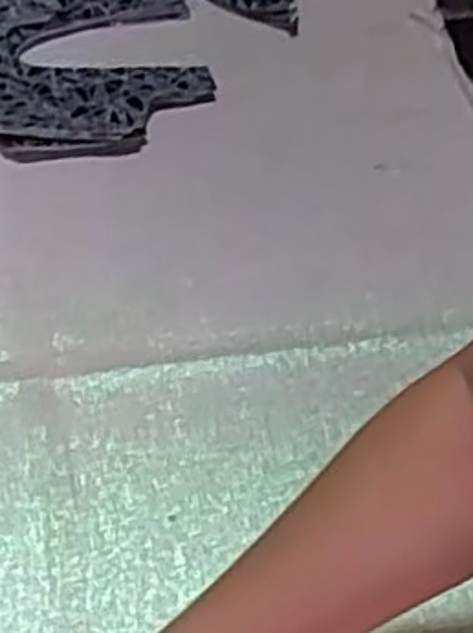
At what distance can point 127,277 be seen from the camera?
68.7 cm

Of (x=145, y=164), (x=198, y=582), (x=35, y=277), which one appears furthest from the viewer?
(x=145, y=164)

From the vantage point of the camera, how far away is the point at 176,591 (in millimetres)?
568

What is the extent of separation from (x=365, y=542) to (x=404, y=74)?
0.479 meters

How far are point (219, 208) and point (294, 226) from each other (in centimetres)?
5.1

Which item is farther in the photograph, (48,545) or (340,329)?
(340,329)

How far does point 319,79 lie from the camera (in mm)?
816

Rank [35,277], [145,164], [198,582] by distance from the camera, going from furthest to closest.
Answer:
[145,164] → [35,277] → [198,582]

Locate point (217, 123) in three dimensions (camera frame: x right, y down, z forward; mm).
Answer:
(-14, -136, 775)

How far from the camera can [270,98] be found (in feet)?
2.624

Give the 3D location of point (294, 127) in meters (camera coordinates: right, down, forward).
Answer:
(0.040, -0.133, 0.780)

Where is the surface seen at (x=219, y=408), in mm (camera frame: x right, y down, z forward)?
(-10, 52, 633)

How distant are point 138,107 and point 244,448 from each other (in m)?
0.263

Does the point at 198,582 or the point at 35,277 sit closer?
the point at 198,582

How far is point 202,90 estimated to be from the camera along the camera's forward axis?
781mm

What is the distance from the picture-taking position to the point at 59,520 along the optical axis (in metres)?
0.585

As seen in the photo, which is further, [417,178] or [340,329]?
[417,178]

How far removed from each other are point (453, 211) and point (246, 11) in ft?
0.785

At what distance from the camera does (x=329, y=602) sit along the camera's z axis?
43.2 cm

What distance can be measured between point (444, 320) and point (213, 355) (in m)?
0.143

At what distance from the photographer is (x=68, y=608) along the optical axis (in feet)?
1.829

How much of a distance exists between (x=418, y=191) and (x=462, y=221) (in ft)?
0.123

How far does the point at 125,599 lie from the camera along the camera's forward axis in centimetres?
56.3
